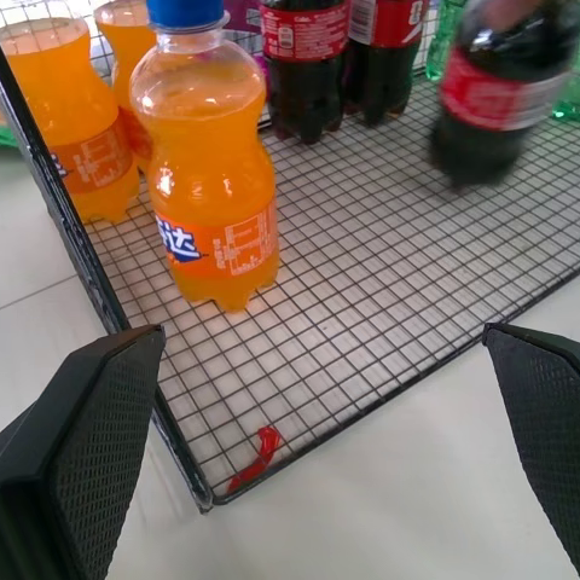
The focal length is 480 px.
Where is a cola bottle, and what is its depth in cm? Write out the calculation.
Pixel: (514, 51)
Opposite edges: (444, 71), (551, 105)
Size in the image = √((551 − 444)² + (105 − 71)²) = 112 px
Actual size ≈ 6.1 cm
Distance = focal length × actual size ÷ size in the image = 480 × 6.1 ÷ 112 = 26.1 cm
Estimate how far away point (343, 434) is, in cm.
21.6
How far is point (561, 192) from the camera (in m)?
0.329
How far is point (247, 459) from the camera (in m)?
0.210
